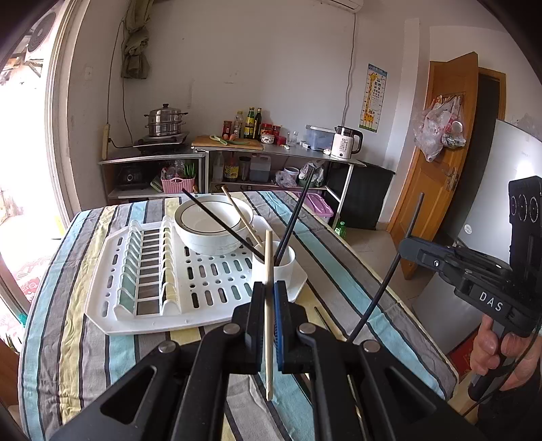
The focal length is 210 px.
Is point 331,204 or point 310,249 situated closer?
point 310,249

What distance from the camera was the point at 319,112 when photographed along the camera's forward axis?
151.1 centimetres

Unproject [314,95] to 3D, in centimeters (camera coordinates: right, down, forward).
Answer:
(39.0, -113.7, 142.5)

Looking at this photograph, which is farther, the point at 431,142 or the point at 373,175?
the point at 373,175

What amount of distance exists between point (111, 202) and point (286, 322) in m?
1.592

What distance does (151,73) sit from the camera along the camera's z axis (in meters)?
1.062

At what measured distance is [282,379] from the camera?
223 millimetres

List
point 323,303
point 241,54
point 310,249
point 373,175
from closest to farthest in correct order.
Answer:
point 323,303 < point 310,249 < point 241,54 < point 373,175

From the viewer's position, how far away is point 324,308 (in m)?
0.333

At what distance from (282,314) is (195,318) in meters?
0.234

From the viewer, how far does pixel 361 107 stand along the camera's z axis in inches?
59.81

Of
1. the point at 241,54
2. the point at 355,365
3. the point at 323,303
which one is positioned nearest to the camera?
the point at 355,365

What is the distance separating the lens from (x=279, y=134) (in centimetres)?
156.7

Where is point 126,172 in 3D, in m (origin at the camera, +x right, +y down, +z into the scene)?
(-0.955, -0.408, 1.132)

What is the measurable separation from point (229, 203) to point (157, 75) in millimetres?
1526

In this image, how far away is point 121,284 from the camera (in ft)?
0.910

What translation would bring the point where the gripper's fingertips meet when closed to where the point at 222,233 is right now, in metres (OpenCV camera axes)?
(-0.076, -0.034, 0.213)

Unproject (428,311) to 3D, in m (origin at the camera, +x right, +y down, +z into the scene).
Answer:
(1.043, 0.507, 0.980)

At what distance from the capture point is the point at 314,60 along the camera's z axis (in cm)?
124.4

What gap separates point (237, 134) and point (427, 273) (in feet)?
6.828

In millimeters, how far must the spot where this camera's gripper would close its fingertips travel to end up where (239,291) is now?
218

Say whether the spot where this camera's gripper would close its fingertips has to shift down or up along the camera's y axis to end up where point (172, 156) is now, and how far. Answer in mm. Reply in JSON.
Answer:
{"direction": "up", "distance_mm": 481}

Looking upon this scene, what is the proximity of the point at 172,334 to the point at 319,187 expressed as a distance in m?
1.690

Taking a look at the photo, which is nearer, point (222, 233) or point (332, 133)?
point (222, 233)

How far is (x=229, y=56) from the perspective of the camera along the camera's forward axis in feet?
3.766

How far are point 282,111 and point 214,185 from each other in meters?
0.818

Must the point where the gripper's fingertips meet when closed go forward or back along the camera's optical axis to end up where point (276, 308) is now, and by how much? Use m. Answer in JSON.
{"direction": "back", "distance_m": 0.035}
